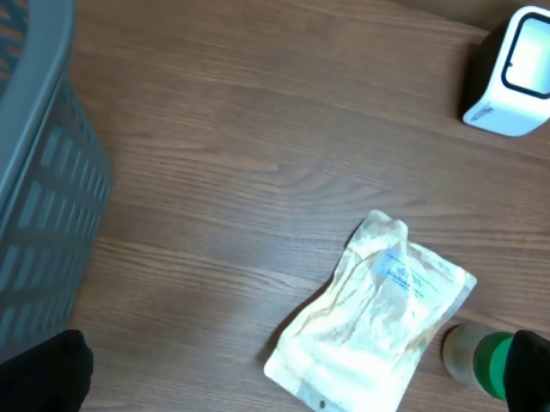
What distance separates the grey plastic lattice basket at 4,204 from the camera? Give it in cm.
16.7 centimeters

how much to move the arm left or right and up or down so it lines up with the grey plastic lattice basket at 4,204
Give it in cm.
11.9 centimeters left / 0.3 centimeters up

